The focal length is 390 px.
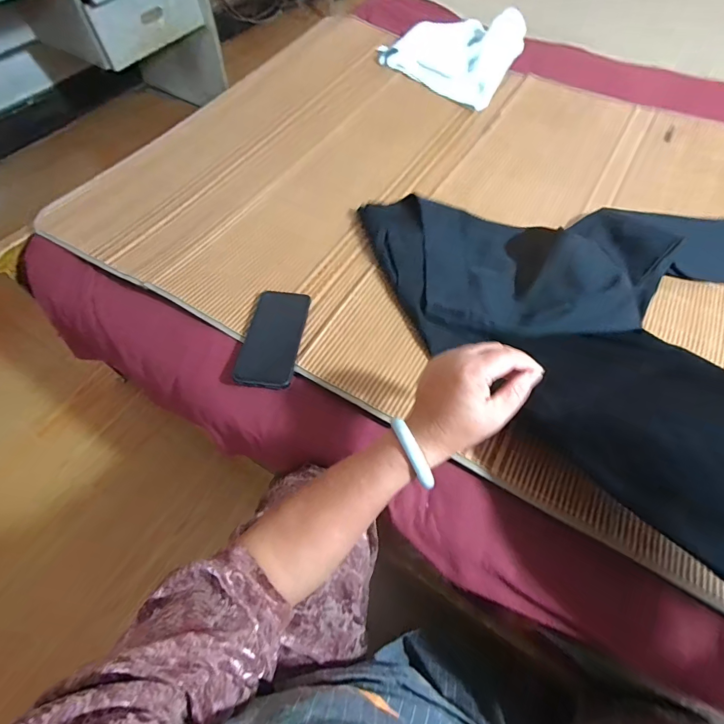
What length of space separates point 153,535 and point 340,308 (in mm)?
666

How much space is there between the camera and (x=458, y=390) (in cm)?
33.9

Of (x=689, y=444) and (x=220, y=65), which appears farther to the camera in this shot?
(x=220, y=65)

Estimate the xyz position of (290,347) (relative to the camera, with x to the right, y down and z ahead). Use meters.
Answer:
(-0.100, -0.021, 0.540)

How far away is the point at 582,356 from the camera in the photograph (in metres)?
0.466

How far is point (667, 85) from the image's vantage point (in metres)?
0.995

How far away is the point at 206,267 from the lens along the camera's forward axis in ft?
2.050

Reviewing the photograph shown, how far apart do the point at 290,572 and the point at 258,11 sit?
2446 millimetres

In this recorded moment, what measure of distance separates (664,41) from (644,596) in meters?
1.403

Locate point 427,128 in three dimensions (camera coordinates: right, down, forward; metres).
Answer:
(0.141, -0.501, 0.828)

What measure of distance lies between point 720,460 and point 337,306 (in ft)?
1.515

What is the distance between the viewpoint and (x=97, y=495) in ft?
2.987

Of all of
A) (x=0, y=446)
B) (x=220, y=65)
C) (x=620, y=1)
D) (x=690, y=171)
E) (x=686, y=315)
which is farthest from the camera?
(x=220, y=65)

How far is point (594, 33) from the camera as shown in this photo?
109.5 cm

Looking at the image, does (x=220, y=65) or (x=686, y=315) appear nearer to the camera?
(x=686, y=315)

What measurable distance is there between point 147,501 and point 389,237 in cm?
81.6

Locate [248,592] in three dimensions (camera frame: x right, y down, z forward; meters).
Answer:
(-0.094, 0.190, 0.320)

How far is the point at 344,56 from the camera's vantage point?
961 mm

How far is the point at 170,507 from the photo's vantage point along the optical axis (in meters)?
0.858

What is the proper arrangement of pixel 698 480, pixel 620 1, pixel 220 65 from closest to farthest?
pixel 698 480
pixel 620 1
pixel 220 65

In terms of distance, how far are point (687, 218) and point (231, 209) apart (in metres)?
0.839

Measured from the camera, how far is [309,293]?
601mm

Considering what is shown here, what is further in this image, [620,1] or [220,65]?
[220,65]
